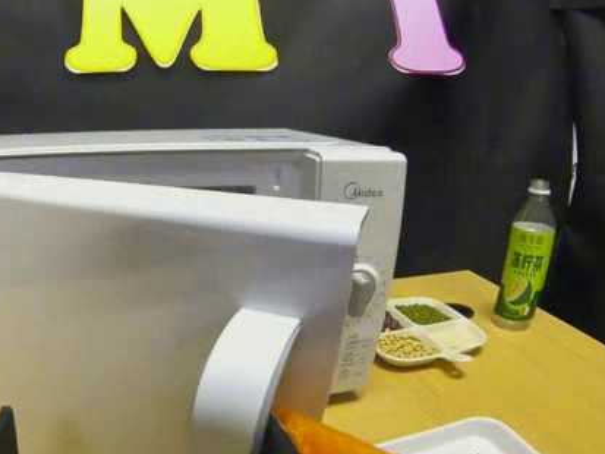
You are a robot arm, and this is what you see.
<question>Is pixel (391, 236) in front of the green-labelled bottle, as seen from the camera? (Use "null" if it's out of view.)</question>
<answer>yes</answer>
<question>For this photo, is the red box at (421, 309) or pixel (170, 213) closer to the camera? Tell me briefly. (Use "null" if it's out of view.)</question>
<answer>null</answer>
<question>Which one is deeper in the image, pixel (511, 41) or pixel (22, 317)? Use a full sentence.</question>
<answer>Between pixel (22, 317) and pixel (511, 41), the object deeper in the scene is pixel (511, 41).</answer>
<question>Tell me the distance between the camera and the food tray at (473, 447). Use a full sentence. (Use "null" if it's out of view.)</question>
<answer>The distance between the lens and the food tray at (473, 447) is 0.339 m.</answer>
